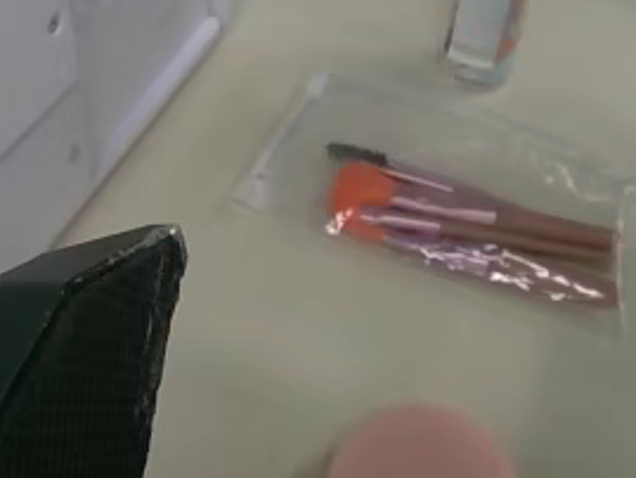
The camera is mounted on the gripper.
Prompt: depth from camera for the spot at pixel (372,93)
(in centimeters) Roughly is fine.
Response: about 41 centimeters

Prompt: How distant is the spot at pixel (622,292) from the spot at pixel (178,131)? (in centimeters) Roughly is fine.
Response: about 19 centimeters

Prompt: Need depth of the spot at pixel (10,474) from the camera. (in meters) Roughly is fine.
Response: about 0.07 meters

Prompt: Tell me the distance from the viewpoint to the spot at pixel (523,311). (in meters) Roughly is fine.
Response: about 0.33 meters

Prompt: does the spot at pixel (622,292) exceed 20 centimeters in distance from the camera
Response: yes

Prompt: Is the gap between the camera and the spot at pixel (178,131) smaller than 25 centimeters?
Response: no

